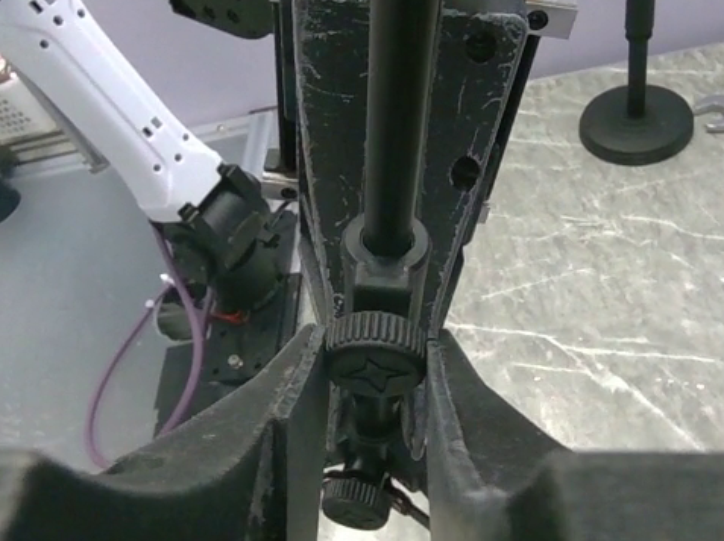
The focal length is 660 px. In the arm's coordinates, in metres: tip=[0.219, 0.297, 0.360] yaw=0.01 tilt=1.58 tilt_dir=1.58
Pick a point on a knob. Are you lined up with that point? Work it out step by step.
Knob: pixel (374, 350)
Spot straight below the gripper: (378, 341)
Offset right in the picture ≈ 0.003 m
Offset up in the picture ≈ -0.011 m
Picture right, in the arm's axes = (cos(yaw), sin(yaw)) = (cos(0.01), sin(0.01)) = (1.000, 0.010)
Picture up, in the arm's axes = (-sin(yaw), cos(yaw)) = (-0.010, 1.000)
Move = offset right × picture right + offset up × picture up = 0.003 × (1.000, 0.010) + (-0.011) × (-0.010, 1.000) = (0.003, -0.011) m
Target = tip + move = (0.219, 0.297) + (0.003, -0.011) = (0.222, 0.286) m
Distance to move = √(0.003² + (-0.011)²) = 0.011 m
Lined up (within 0.02 m)? 0.011 < 0.02, so yes
